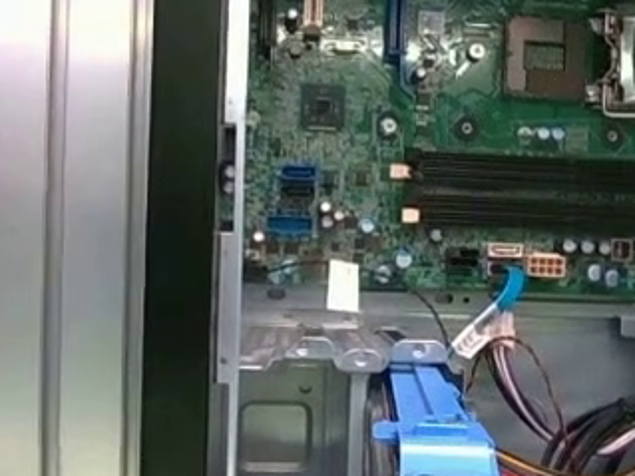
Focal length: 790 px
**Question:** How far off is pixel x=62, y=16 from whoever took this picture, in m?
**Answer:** 0.407 m, roughly.

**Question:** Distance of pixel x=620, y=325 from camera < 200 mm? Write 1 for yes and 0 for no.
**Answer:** 0

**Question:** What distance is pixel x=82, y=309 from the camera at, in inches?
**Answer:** Approximately 16.1 in.

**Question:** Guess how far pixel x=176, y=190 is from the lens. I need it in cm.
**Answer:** 23.4 cm, roughly.

